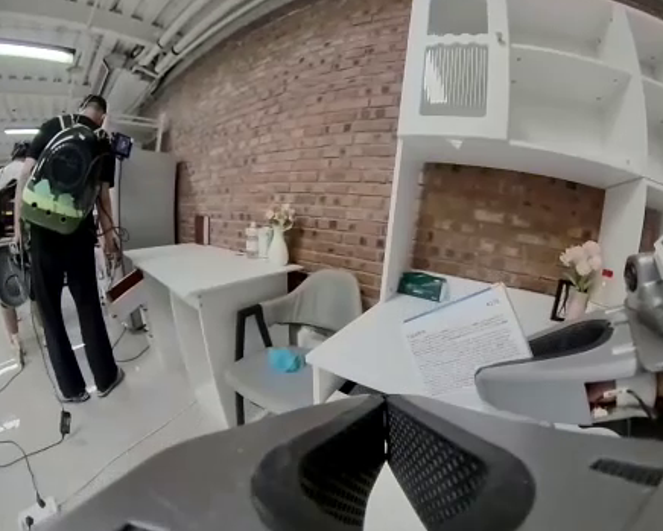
**Which is closer to the camera if you compare the point at (x=298, y=248) and the chair located at (x=306, y=321)?**
the chair located at (x=306, y=321)

**Which is closer to the camera if you compare the point at (x=304, y=318) and the point at (x=463, y=356)?**
the point at (x=463, y=356)

**Which is closer to the camera if you compare the point at (x=575, y=382) and the point at (x=295, y=225)?**
the point at (x=575, y=382)

**Which is closer to the camera if you compare the point at (x=268, y=396) and the point at (x=203, y=189)?**
the point at (x=268, y=396)

